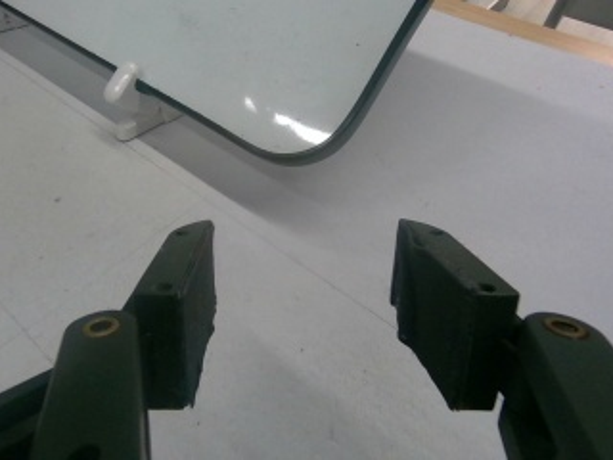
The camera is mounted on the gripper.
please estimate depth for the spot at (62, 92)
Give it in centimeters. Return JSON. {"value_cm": 24.1}
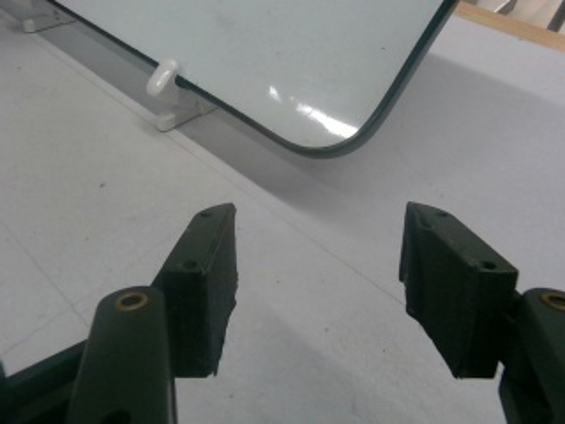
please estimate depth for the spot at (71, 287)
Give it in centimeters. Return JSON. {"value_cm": 16.0}
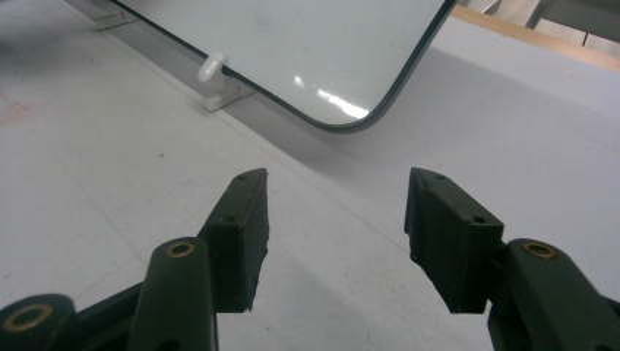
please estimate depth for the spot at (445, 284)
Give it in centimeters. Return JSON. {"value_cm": 7.9}
